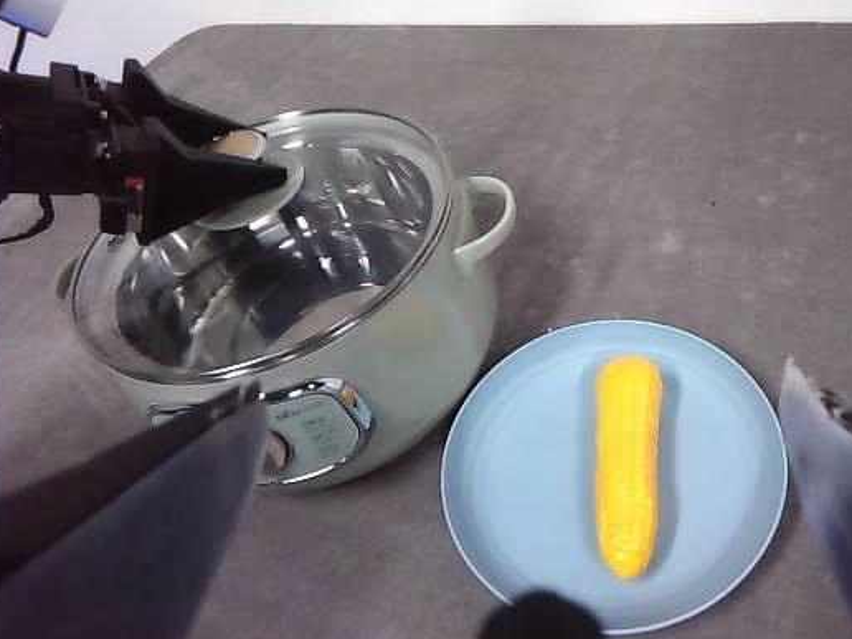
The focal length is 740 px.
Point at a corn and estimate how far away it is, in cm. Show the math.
Pixel: (628, 466)
Opposite edges: (629, 355), (629, 578)
Size in pixels = 578 − 355 = 223 px
Physical size ≈ 12.9 cm
Distance from the camera = focal length × physical size / size in pixels = 740 × 12.9 / 223 = 42.8 cm
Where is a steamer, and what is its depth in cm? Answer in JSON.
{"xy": [435, 327], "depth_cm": 43.6}
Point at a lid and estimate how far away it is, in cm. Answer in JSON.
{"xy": [336, 241], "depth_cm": 57.6}
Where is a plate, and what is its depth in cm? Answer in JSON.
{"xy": [517, 491], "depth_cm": 44.8}
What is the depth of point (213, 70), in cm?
94.1
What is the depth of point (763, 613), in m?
0.378
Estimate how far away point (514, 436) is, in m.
0.475
